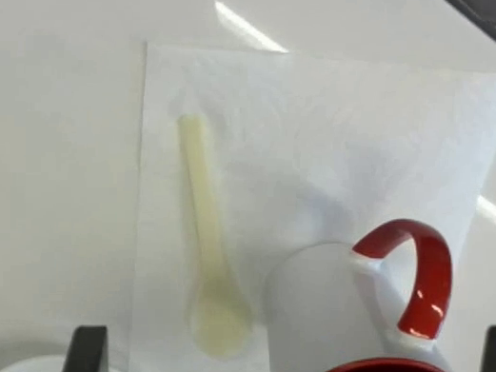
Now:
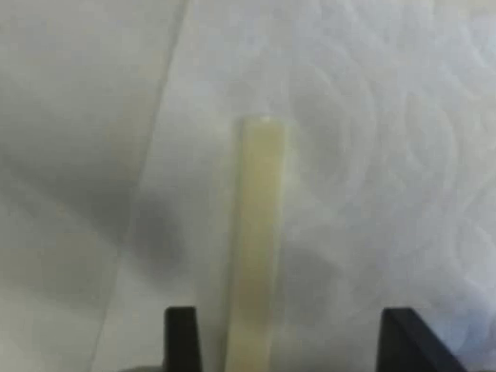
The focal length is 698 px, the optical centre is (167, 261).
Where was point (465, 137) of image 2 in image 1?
[281, 109]
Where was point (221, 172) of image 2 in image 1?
[176, 144]
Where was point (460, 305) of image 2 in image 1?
[311, 196]
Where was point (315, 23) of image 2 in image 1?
[199, 70]
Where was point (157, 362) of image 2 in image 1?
[167, 256]
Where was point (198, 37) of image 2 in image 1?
[152, 84]
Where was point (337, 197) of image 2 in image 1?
[232, 147]
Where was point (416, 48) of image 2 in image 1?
[245, 73]
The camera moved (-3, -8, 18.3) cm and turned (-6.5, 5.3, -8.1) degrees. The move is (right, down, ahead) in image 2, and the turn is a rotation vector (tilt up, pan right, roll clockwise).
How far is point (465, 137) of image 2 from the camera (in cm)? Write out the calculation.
Same point in image 1: (281, 109)
Lens distortion: small
With the camera's turn undone = (281, 109) rotated by (6.5, -5.3, 8.1) degrees = (244, 40)
Disparity in x = 244 - 465 = -221 px
Pixels from centre = 244 - 167 = 77 px
Depth = (focal length * move right - pixels from centre * move ahead) / disparity = (698 * (-3) - 77 * 18.3) / (-221) = (-2094 - 1409.1) / (-221) = -3503.1 / (-221) = 15.9 cm
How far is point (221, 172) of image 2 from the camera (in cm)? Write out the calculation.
Same point in image 1: (176, 144)
Lens distortion: small
With the camera's turn undone = (176, 144) rotated by (6.5, -5.3, 8.1) degrees = (133, 58)
Disparity in y = 58 - 172 = -114 px
Pixels from centre = 58 - 261 = -203 px
Depth = (focal length * move down - pixels from centre * move ahead) / disparity = (698 * (-8) - (-203) * 18.3) / (-114) = (-5584 - (-3714.9)) / (-114) = -1869.1 / (-114) = 16.4 cm
